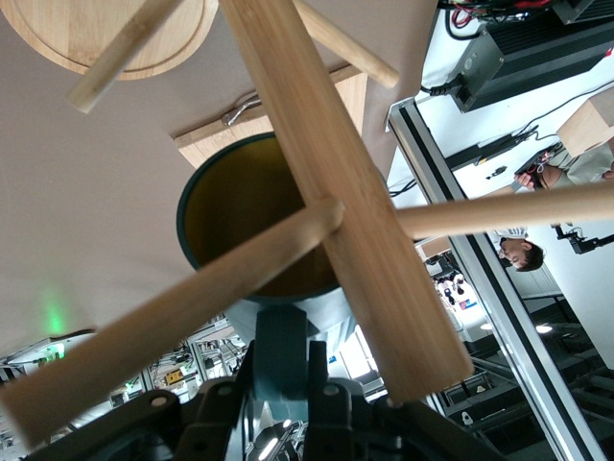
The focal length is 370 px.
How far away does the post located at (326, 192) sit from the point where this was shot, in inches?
About 4.1 inches from the camera.

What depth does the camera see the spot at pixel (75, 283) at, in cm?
71.5 centimetres from the camera.

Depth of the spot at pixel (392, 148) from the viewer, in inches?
Its depth is about 28.3 inches.

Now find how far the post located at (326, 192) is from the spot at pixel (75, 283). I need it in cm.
Best guess: 77.1 centimetres.

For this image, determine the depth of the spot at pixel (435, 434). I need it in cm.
9.5 centimetres, roughly.

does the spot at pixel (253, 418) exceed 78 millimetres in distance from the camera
Yes

